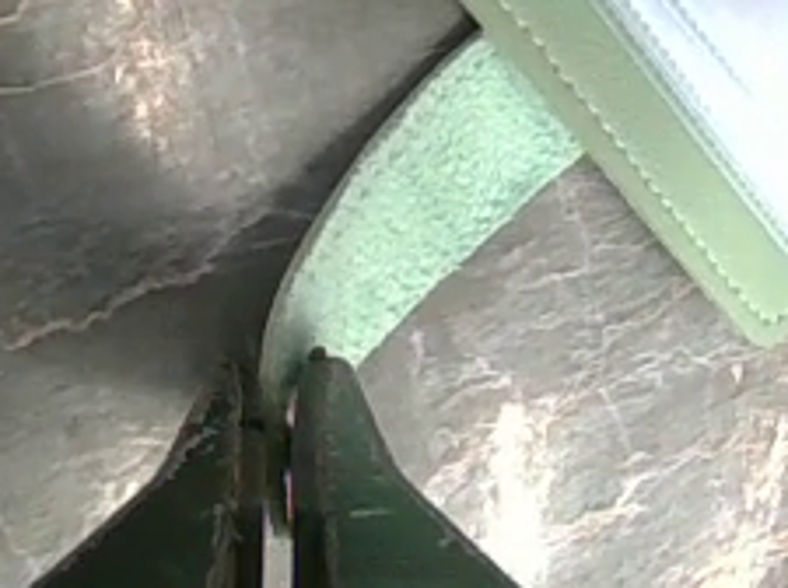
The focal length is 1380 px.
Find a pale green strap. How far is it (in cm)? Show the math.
Location: (464, 155)
Edge pixels: (265, 339), (531, 91)
Size in pixels = sqrt((531 - 265)^2 + (339 - 91)^2) = 364 px
True size: about 4.0 cm
Depth = focal length * true size / size in pixels = 1380 * 4.0 / 364 = 15.2 cm
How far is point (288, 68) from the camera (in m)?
0.140
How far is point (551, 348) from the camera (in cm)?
17.1
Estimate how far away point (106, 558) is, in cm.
9.3
